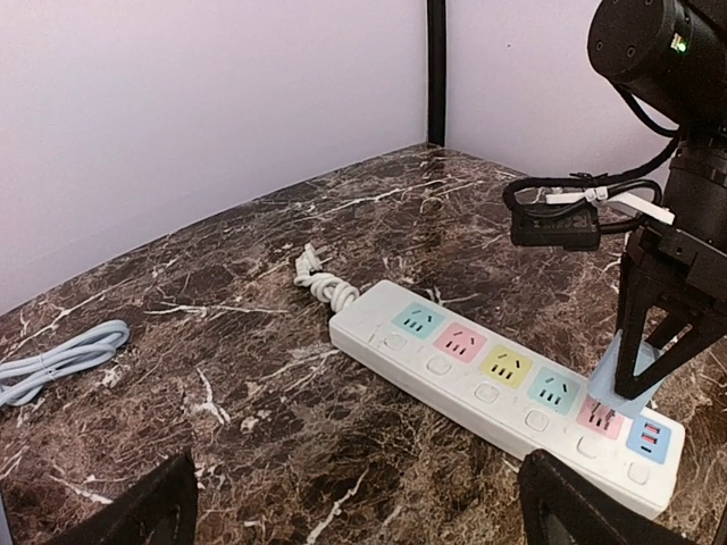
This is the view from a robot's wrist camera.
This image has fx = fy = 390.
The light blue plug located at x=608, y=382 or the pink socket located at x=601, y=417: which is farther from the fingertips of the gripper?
pink socket
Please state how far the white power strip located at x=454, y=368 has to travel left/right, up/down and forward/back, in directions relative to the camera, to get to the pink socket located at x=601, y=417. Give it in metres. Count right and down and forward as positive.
(0.100, 0.031, -0.053)
